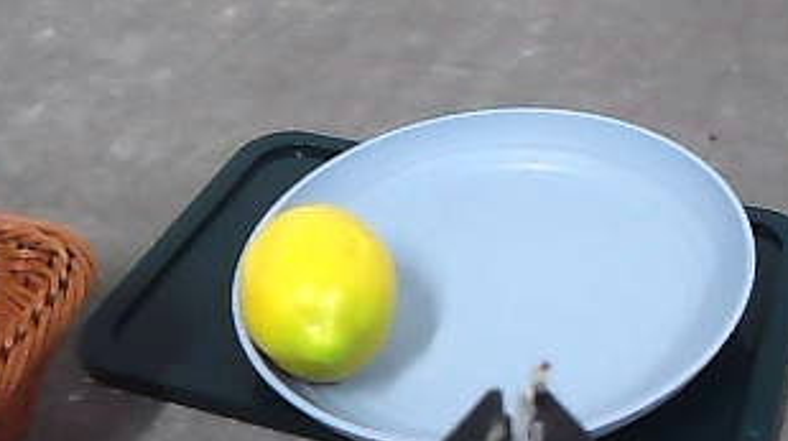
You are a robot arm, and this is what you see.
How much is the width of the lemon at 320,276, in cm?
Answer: 5.3 centimeters
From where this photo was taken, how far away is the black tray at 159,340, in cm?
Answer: 45.2 centimeters
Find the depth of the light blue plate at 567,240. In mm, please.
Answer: 475 millimeters
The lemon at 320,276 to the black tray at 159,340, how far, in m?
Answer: 0.096 meters
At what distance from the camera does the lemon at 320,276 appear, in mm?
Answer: 396 millimeters
